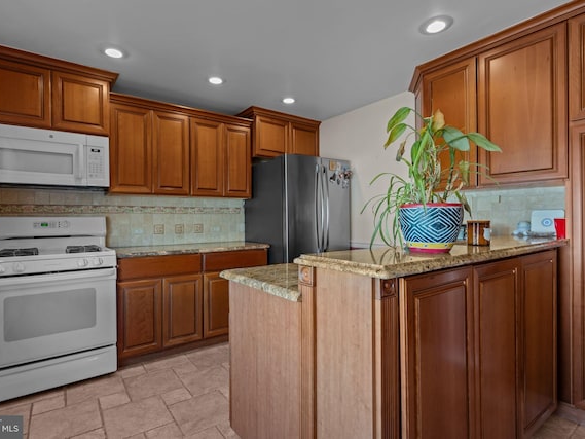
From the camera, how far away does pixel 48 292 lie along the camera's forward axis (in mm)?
2205

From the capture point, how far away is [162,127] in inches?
121

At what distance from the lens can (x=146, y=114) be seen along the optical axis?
9.76 ft

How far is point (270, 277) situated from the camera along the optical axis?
1535 millimetres

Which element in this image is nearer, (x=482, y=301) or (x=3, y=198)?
(x=482, y=301)

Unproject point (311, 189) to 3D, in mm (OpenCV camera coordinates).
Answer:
(189, -310, 3505)

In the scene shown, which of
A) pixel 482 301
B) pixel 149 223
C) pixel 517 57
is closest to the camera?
pixel 482 301

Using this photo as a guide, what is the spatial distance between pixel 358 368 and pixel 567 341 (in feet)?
5.70

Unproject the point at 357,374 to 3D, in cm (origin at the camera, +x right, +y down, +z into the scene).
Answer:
(20, 48, 105)

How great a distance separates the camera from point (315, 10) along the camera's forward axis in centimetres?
194

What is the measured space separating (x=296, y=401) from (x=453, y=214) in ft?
3.00

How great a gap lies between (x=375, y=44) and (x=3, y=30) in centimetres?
240

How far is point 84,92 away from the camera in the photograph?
258cm

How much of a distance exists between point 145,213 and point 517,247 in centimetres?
303

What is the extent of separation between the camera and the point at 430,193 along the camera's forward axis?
4.26 feet

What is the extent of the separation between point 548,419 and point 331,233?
2.20m

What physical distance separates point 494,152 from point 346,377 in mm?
1871

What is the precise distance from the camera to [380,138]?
11.4 feet

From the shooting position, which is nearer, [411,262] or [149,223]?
[411,262]

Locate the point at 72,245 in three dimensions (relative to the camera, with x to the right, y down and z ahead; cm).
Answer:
(-186, 22, 277)

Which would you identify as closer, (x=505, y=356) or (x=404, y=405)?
(x=404, y=405)

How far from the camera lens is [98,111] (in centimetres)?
264

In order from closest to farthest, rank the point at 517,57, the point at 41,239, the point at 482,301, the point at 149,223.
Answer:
the point at 482,301, the point at 517,57, the point at 41,239, the point at 149,223
